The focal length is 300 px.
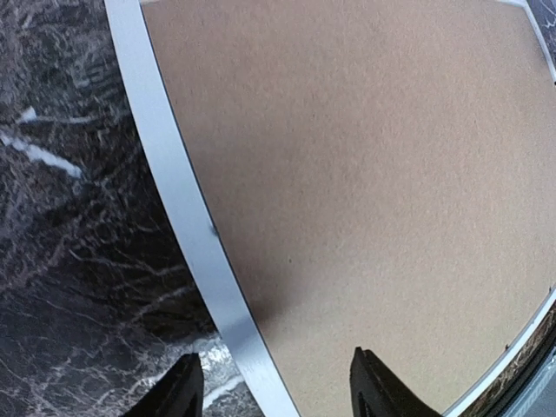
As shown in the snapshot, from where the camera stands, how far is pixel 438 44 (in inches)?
6.19

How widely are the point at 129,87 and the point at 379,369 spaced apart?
5.62 inches

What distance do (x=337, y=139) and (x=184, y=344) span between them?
120 millimetres

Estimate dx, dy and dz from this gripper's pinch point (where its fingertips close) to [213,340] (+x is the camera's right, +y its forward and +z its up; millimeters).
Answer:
(-29, 35, -7)

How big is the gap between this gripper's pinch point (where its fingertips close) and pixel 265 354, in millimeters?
39

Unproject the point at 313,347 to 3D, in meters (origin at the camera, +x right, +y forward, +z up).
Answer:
(0.021, 0.135, -0.067)

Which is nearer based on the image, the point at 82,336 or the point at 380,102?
the point at 82,336

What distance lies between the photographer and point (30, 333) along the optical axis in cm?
10.2

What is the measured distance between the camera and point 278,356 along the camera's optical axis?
130mm

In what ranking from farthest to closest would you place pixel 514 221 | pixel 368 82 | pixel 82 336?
pixel 514 221 > pixel 368 82 > pixel 82 336

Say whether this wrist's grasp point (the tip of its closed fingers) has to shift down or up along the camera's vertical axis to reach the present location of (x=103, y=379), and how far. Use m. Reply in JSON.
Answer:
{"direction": "down", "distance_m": 0.028}

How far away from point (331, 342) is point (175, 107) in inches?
5.22

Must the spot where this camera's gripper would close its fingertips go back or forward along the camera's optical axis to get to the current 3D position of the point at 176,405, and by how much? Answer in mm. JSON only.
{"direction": "back", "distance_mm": 26}

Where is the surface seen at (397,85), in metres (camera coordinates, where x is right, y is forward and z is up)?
(0.071, 0.147, 0.069)

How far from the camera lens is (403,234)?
0.484ft

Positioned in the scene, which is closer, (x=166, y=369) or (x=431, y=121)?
(x=166, y=369)

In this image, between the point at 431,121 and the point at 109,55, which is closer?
the point at 109,55

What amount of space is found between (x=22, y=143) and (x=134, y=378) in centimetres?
12.2

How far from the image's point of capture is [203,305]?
12.6 centimetres

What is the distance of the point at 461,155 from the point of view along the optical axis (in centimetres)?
15.9

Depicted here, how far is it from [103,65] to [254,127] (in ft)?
0.253

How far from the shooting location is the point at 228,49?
124 mm

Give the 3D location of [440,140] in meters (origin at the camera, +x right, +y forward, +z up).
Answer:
(0.101, 0.155, 0.041)

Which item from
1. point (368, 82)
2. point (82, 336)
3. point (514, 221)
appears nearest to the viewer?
point (82, 336)

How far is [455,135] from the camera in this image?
6.21 inches

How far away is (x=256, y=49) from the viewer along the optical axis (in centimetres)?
12.7
